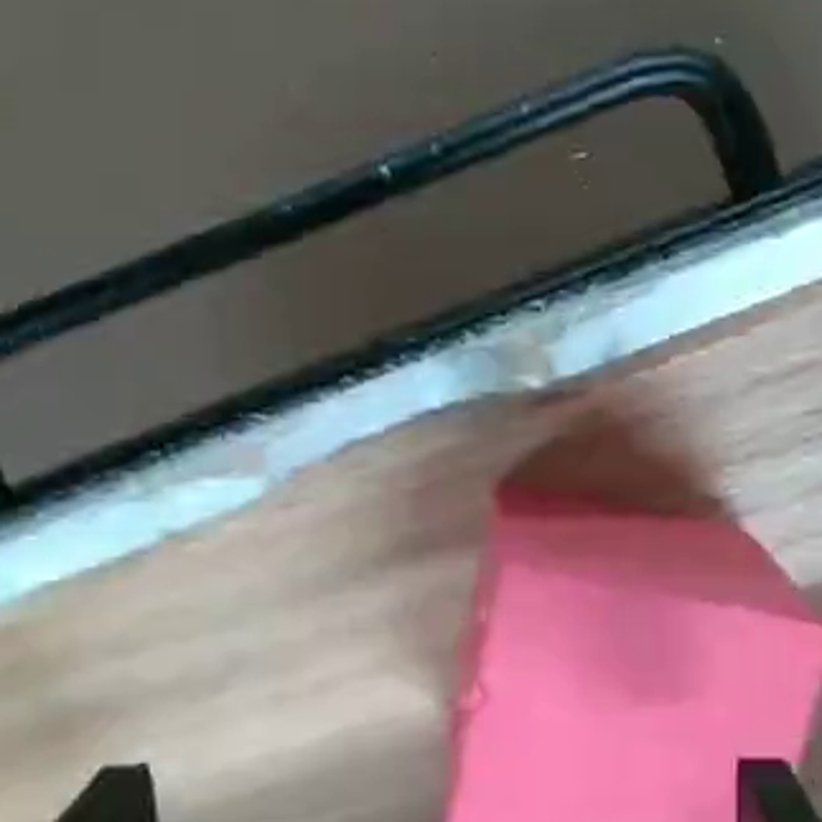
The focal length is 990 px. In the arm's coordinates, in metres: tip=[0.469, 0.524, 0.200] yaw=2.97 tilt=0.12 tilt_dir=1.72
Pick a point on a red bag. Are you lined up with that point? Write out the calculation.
Red bag: pixel (622, 688)
Where the gripper would land: (457, 711)
Offset right in the image ≈ 0.029 m
Offset up in the image ≈ 0.004 m
Image right, in the arm's axes = (cos(yaw), sin(yaw)) = (cos(2.97), sin(2.97)) = (-0.985, 0.171)
Image up, in the arm's axes = (-sin(yaw), cos(yaw)) = (-0.171, -0.985)
Move = offset right · image right + offset up · image up = 0.029 · (-0.985, 0.171) + 0.004 · (-0.171, -0.985) = (-0.029, 0.001) m
Target = tip + move = (0.469, 0.524) + (-0.029, 0.001) = (0.440, 0.525) m
Distance to move = √((-0.029)² + 0.001²) = 0.029 m
Lined up (within 0.02 m)? 0.029 ≥ 0.02, so no
